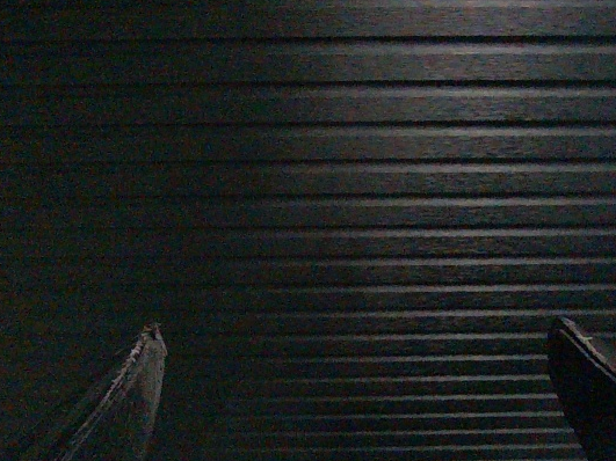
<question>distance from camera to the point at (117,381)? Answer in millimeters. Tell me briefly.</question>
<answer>The estimated depth of the point at (117,381) from the camera is 80 millimeters.</answer>
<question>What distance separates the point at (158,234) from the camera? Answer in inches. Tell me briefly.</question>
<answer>Along the camera's viewing axis, the point at (158,234) is 11.9 inches out.</answer>
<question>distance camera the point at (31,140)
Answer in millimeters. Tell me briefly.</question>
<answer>The point at (31,140) sits 278 millimeters from the camera.</answer>
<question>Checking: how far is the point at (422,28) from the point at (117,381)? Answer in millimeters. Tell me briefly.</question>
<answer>The point at (117,381) lies at a distance from the point at (422,28) of about 231 millimeters.</answer>
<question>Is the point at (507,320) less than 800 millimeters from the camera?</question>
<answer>yes</answer>
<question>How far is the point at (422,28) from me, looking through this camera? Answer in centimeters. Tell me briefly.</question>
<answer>From the viewpoint of this photo, the point at (422,28) is 24.5 centimeters away.</answer>
